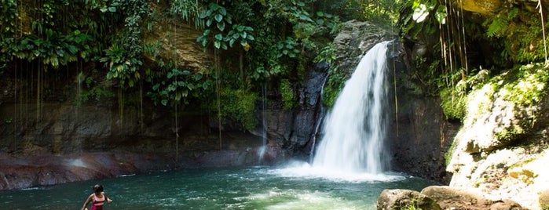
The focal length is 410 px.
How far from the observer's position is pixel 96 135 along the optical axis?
13.6 meters

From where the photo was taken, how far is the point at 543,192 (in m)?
5.00

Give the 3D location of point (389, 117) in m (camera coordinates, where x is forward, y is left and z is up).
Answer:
(11.80, -3.30, -0.35)

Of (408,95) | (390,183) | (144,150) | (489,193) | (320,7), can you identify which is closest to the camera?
(489,193)

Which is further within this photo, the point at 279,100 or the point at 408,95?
the point at 279,100

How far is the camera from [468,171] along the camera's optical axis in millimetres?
7242

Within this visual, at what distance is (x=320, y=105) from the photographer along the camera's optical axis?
46.3 feet

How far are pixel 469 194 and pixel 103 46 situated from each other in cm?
1165

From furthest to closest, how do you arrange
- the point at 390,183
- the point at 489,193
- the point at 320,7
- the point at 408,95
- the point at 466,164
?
the point at 320,7 > the point at 408,95 > the point at 390,183 > the point at 466,164 > the point at 489,193

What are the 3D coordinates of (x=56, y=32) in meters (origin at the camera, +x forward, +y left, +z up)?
(12.62, 6.70, 2.24)

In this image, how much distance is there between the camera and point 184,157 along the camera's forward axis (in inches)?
580

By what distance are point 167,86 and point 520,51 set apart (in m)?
10.2

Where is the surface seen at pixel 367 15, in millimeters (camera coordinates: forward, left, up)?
(19609, -4433, 4302)

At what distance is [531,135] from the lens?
21.7 feet

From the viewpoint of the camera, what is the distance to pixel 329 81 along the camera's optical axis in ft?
45.3

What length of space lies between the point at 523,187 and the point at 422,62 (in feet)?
17.7

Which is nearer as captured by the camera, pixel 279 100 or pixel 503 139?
pixel 503 139

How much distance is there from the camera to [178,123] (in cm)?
1492

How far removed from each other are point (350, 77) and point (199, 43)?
522cm

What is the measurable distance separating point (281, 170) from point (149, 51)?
573 centimetres

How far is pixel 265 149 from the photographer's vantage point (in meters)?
15.0

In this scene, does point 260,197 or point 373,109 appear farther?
point 373,109

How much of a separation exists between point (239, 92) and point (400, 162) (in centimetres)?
615
